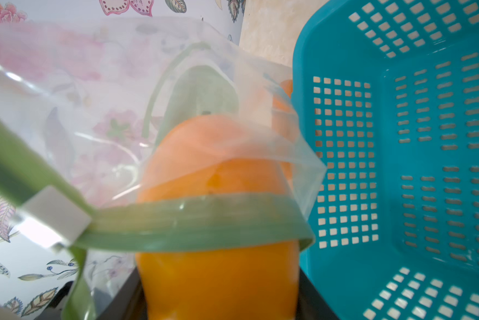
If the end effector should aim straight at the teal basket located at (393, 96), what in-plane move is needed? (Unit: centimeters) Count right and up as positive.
(18.0, 5.1)
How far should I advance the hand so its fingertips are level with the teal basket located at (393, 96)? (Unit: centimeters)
14.3
